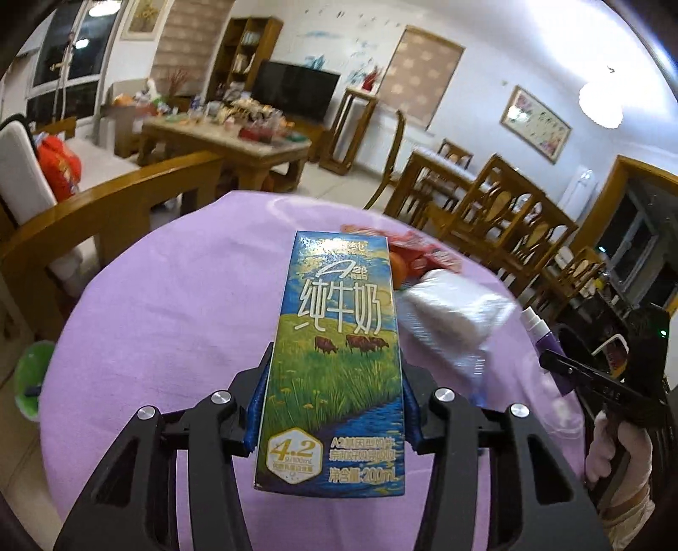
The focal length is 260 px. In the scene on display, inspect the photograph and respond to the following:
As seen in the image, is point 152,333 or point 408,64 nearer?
point 152,333

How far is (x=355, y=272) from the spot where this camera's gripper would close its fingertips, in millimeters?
42

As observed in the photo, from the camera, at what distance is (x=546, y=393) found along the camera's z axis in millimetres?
232

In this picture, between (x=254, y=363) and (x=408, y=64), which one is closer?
(x=254, y=363)

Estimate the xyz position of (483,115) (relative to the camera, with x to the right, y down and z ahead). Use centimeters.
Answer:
(195.3, -219.0, 247.7)

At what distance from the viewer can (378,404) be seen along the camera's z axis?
84 millimetres

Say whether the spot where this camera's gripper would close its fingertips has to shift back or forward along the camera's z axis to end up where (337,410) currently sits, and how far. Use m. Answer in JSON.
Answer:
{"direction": "back", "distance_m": 0.048}

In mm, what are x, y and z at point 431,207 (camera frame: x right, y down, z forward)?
(694, -540, 1720)

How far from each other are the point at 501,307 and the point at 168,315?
0.960ft

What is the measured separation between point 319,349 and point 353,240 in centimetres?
6.4

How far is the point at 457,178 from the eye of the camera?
5.200ft

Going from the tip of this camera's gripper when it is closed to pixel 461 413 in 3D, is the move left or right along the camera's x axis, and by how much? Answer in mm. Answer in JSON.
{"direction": "right", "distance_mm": 39}

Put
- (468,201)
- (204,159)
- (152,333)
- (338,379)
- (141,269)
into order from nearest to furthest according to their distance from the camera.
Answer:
(338,379), (152,333), (141,269), (204,159), (468,201)

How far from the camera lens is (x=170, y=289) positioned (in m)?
0.189

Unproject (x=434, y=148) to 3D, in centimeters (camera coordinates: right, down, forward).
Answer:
(134.1, -179.6, 296.3)

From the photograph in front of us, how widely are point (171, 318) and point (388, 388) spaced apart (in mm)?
166

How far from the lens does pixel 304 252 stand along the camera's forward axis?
0.130m

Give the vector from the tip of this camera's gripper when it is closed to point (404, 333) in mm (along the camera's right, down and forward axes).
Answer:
(66, 12, 105)

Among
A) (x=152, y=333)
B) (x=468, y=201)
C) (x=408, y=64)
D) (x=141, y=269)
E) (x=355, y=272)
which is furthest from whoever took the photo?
(x=408, y=64)

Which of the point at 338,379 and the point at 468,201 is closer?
the point at 338,379

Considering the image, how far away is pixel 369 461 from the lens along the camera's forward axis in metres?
0.070

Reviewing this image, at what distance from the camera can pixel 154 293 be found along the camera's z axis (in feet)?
0.588

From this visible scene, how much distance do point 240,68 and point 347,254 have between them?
14.293ft

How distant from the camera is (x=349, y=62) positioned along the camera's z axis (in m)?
2.597

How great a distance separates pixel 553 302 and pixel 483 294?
11.168ft

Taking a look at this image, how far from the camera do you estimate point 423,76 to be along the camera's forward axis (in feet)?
8.086

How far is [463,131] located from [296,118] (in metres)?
2.171
